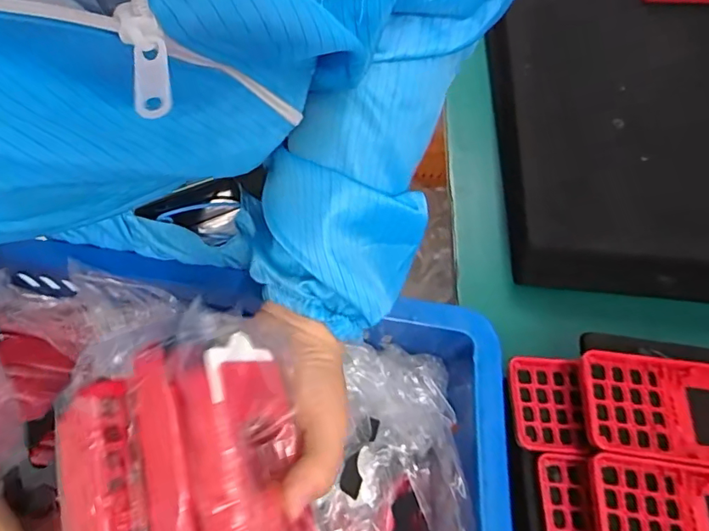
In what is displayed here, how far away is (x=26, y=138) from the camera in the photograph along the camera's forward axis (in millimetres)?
170

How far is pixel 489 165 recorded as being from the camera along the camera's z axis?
0.533 m

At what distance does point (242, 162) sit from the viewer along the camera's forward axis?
25.2 centimetres

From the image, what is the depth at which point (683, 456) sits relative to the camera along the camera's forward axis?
0.361m

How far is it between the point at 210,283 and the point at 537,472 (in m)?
0.263

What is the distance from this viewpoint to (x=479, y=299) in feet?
1.528

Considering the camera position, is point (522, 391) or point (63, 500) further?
point (522, 391)

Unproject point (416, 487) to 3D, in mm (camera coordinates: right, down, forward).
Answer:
(45, 174, 443)

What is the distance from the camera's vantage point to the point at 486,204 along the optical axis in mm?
511

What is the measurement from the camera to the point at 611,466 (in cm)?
36.1

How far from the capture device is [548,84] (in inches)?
19.01

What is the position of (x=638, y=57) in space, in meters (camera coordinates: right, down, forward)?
(0.267, -0.203, 0.517)

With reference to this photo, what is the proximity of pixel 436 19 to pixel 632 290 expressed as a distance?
31.0cm

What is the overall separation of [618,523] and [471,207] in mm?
266

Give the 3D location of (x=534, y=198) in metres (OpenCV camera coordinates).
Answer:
(0.144, -0.059, 0.446)

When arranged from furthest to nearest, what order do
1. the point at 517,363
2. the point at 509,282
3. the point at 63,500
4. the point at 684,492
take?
1. the point at 509,282
2. the point at 517,363
3. the point at 684,492
4. the point at 63,500

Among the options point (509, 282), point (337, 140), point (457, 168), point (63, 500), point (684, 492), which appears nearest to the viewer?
point (63, 500)

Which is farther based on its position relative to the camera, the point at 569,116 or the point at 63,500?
the point at 569,116

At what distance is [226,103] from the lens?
222 mm

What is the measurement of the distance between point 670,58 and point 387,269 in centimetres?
38.4

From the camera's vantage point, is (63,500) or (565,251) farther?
(565,251)

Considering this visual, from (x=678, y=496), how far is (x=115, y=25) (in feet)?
1.297

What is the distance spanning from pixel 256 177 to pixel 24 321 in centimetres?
24.3
